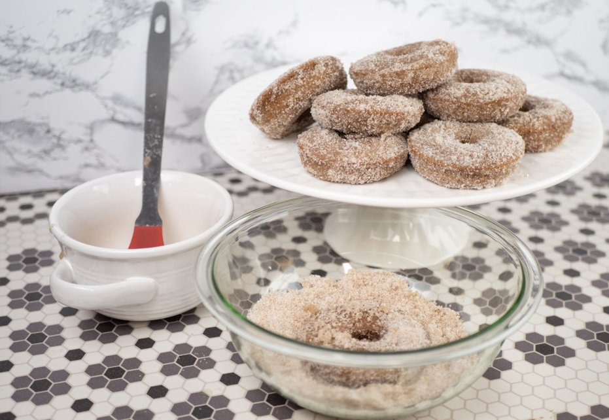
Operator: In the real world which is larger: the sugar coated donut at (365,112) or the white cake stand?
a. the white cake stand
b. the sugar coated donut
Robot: a
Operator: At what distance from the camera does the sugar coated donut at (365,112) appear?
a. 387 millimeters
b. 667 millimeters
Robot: b
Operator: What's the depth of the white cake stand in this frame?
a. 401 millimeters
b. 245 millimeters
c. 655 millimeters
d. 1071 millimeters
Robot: c
